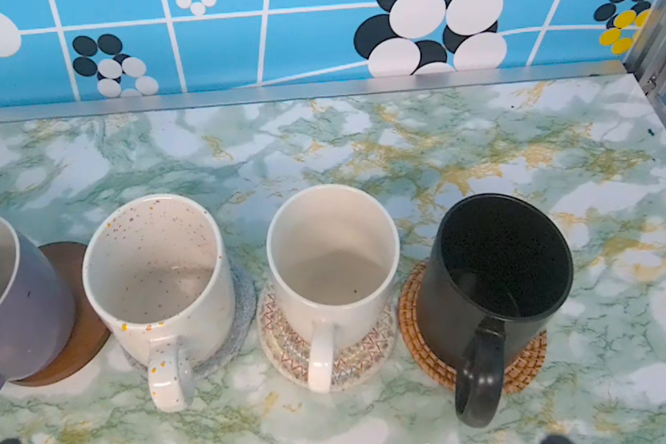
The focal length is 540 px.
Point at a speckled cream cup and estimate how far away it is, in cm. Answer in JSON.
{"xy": [153, 263], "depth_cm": 42.4}
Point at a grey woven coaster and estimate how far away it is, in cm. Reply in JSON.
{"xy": [245, 310], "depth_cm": 42.3}
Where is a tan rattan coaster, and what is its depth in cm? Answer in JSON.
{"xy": [522, 370], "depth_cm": 38.4}
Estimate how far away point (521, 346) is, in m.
0.340
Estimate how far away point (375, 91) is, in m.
0.575
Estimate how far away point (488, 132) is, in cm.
52.3
